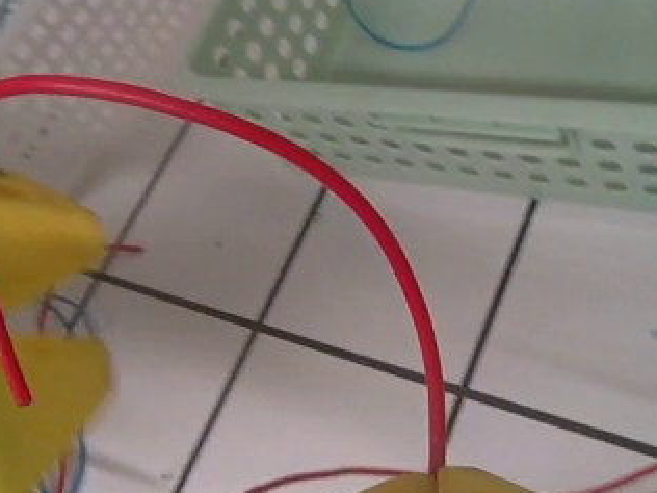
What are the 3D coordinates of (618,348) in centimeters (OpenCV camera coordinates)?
(10.6, 3.7, 29.2)

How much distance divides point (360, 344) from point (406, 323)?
21mm

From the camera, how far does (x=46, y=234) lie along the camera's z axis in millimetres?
245

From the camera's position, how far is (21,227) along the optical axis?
242mm

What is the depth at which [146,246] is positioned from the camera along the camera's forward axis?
16.26 inches

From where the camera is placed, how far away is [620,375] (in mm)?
287

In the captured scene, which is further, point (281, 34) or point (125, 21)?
point (125, 21)

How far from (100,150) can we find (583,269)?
0.876 feet

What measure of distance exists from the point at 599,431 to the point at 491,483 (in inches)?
8.46

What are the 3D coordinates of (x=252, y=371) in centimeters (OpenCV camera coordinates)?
(-3.1, 5.2, 35.4)

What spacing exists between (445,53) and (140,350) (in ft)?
0.651

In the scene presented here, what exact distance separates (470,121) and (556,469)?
0.124 m

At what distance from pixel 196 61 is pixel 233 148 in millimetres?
85

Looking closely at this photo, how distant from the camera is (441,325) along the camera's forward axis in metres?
0.326

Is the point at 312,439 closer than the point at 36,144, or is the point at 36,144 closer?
the point at 312,439

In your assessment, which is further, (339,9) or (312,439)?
(339,9)

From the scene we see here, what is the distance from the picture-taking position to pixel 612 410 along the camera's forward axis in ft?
0.928

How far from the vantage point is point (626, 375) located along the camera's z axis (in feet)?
0.938

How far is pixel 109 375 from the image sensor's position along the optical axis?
18.9 cm

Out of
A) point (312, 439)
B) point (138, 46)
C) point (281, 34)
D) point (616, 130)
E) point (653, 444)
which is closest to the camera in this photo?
point (616, 130)

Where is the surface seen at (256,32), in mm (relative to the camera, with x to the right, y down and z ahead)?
(-31, -95, 367)

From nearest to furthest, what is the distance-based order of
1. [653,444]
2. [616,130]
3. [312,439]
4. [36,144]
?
[616,130], [653,444], [312,439], [36,144]

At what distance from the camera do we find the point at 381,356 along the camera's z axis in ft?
1.086
